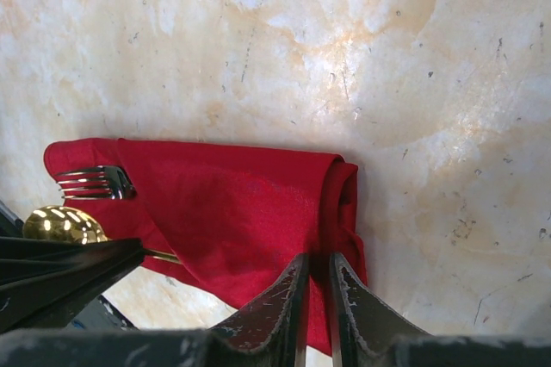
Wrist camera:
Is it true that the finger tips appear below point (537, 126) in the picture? Yes.
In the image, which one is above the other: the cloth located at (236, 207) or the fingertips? The cloth located at (236, 207).
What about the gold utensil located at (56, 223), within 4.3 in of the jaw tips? No.
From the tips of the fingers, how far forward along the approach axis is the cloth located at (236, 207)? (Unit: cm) 3.3 cm.
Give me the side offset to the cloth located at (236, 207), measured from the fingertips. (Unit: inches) 1.6 in to the left.
